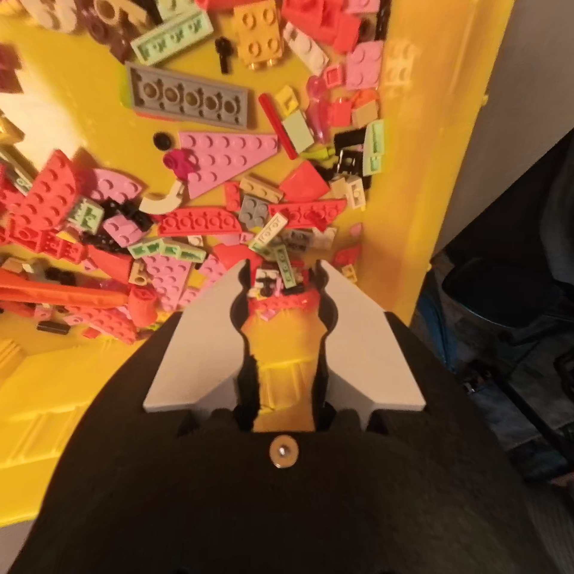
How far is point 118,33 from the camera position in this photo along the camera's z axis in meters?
0.093

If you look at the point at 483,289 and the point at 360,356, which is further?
the point at 483,289

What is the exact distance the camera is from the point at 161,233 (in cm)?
13.9

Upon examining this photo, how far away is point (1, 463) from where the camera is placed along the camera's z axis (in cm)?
13.3

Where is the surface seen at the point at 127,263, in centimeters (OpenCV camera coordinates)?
(-9.6, -1.4, 14.4)

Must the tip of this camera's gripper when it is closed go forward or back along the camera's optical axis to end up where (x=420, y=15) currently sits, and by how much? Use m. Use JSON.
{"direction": "back", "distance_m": 0.062}

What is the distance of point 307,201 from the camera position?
0.147 m

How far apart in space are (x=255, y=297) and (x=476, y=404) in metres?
2.459

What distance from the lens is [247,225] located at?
148 millimetres

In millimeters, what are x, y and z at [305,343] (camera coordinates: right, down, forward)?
(14, 42, 179)

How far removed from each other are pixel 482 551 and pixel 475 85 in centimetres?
12.9

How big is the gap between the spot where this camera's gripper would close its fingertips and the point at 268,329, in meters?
0.064

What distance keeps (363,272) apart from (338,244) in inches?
1.12

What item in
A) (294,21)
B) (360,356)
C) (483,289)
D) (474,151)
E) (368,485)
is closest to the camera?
(368,485)

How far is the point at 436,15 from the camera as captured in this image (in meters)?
0.085

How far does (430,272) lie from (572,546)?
43.10 inches

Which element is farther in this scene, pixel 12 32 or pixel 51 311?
pixel 51 311

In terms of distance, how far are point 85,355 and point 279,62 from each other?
0.741ft

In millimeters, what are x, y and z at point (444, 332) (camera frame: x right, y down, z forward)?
(929, 271, 1425)

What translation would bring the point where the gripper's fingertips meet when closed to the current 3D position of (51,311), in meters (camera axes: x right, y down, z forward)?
(-0.158, 0.031, 0.009)

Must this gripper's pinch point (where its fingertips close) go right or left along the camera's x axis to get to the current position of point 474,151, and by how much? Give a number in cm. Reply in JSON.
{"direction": "right", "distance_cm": 11.7}

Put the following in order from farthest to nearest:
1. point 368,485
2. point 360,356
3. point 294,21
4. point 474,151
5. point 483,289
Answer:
1. point 483,289
2. point 474,151
3. point 294,21
4. point 360,356
5. point 368,485

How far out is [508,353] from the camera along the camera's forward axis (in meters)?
1.607

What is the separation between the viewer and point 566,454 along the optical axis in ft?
4.222

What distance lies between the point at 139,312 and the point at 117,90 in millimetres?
119

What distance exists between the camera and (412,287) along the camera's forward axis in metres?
0.143
